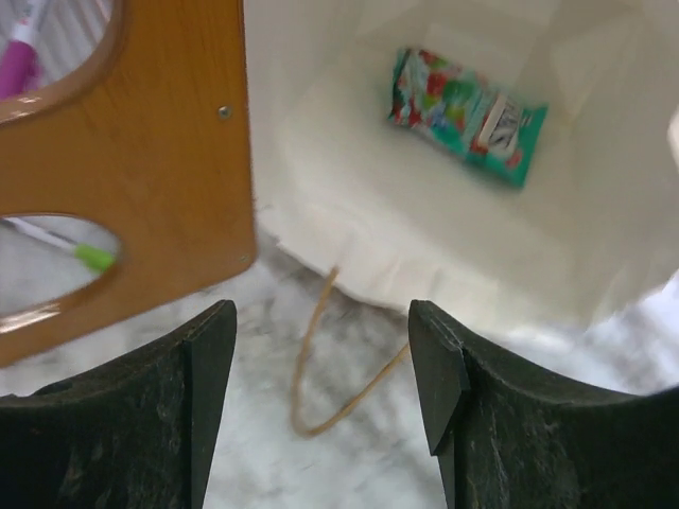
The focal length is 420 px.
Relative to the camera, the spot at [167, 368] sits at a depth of 8.8 centimetres.
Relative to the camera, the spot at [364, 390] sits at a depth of 28.3 centimetres.
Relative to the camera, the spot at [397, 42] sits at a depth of 47.2 centimetres.
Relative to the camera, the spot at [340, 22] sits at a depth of 44.2 centimetres.
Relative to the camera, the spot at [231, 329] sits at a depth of 14.4 centimetres.
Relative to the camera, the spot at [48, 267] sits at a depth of 29.3 centimetres.
